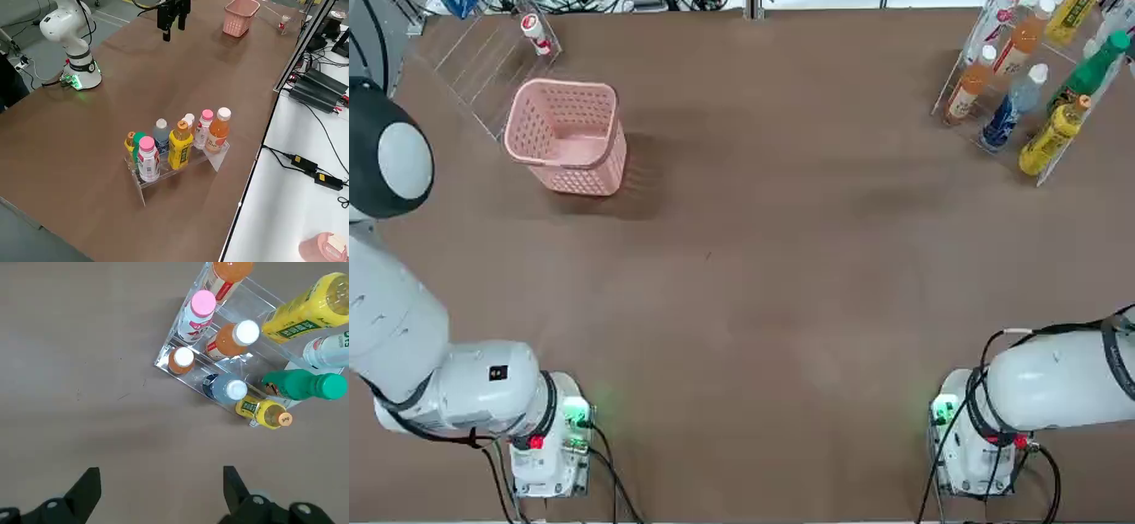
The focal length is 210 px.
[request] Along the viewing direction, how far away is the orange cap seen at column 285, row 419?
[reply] approximately 16.8 inches
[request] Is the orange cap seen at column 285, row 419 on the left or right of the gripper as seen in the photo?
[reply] right
